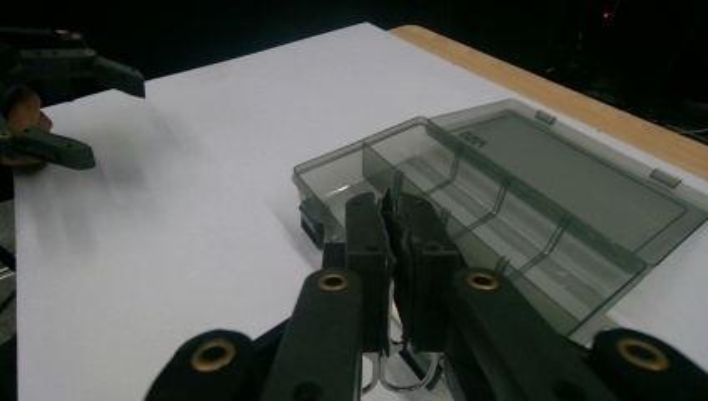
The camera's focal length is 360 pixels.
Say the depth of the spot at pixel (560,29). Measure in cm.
148.3 centimetres
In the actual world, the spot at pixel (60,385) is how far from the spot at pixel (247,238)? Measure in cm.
13.6 centimetres
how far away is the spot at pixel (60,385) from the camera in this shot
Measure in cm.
20.4 centimetres
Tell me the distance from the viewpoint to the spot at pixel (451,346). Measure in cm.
7.3 centimetres
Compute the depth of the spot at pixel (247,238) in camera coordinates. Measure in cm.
28.0 centimetres
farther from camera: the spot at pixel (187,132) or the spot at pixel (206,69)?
The spot at pixel (206,69)
